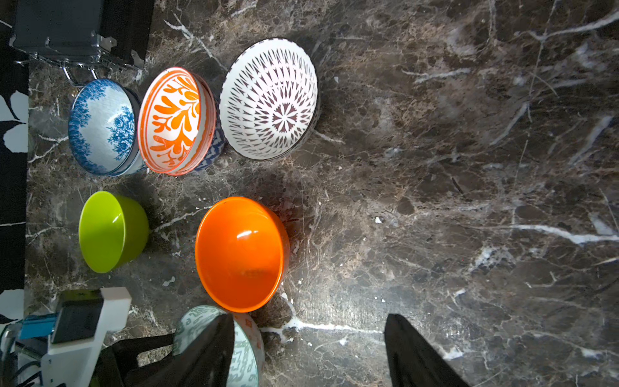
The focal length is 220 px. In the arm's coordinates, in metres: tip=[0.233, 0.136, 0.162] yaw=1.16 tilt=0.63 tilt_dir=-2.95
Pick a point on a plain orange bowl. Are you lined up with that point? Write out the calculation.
Plain orange bowl: at (241, 239)
Going straight down, the gripper lands at: (362, 255)
Offset right in the image ≈ -0.143 m
Offset up in the image ≈ 0.011 m
Image right, in the arm's axes = (cos(yaw), sin(yaw)) = (cos(1.16), sin(1.16)) = (0.399, 0.917)
Image up, in the arm's axes = (-sin(yaw), cos(yaw)) = (-0.917, 0.399)
Move = offset right × image right + offset up × image up = -0.143 × (0.399, 0.917) + 0.011 × (-0.917, 0.399) = (-0.067, -0.127) m
New position = tip + move = (0.233, 0.136) + (-0.067, -0.127) = (0.166, 0.009) m
Length of the move = √((-0.067)² + (-0.127)²) = 0.144 m
Lined up (within 0.02 m)? 0.144 ≥ 0.02, so no
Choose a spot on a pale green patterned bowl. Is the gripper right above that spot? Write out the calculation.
Pale green patterned bowl: at (248, 355)
Going straight down, the gripper lands at: (362, 255)
Offset right in the image ≈ -0.113 m
Offset up in the image ≈ -0.101 m
Image right, in the arm's axes = (cos(yaw), sin(yaw)) = (cos(1.16), sin(1.16)) = (0.399, 0.917)
Image up, in the arm's axes = (-sin(yaw), cos(yaw)) = (-0.917, 0.399)
Move = offset right × image right + offset up × image up = -0.113 × (0.399, 0.917) + (-0.101) × (-0.917, 0.399) = (0.048, -0.144) m
New position = tip + move = (0.233, 0.136) + (0.048, -0.144) = (0.281, -0.008) m
Length of the move = √(0.048² + (-0.144)²) = 0.152 m
Lined up (within 0.02 m)? 0.152 ≥ 0.02, so no
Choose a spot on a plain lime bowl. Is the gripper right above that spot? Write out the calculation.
Plain lime bowl: at (112, 218)
Going straight down, the gripper lands at: (362, 255)
Offset right in the image ≈ -0.403 m
Offset up in the image ≈ 0.031 m
Image right, in the arm's axes = (cos(yaw), sin(yaw)) = (cos(1.16), sin(1.16)) = (0.399, 0.917)
Image up, in the arm's axes = (-sin(yaw), cos(yaw)) = (-0.917, 0.399)
Move = offset right × image right + offset up × image up = -0.403 × (0.399, 0.917) + 0.031 × (-0.917, 0.399) = (-0.189, -0.357) m
New position = tip + move = (0.233, 0.136) + (-0.189, -0.357) = (0.044, -0.221) m
Length of the move = √((-0.189)² + (-0.357)²) = 0.404 m
Lined up (within 0.02 m)? 0.404 ≥ 0.02, so no
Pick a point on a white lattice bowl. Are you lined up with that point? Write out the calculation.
White lattice bowl: at (269, 106)
Going straight down, the gripper lands at: (362, 255)
Offset right in the image ≈ -0.106 m
Offset up in the image ≈ 0.162 m
Image right, in the arm's axes = (cos(yaw), sin(yaw)) = (cos(1.16), sin(1.16)) = (0.399, 0.917)
Image up, in the arm's axes = (-sin(yaw), cos(yaw)) = (-0.917, 0.399)
Move = offset right × image right + offset up × image up = -0.106 × (0.399, 0.917) + 0.162 × (-0.917, 0.399) = (-0.191, -0.033) m
New position = tip + move = (0.233, 0.136) + (-0.191, -0.033) = (0.042, 0.103) m
Length of the move = √((-0.191)² + (-0.033)²) = 0.194 m
Lined up (within 0.02 m)? 0.194 ≥ 0.02, so no
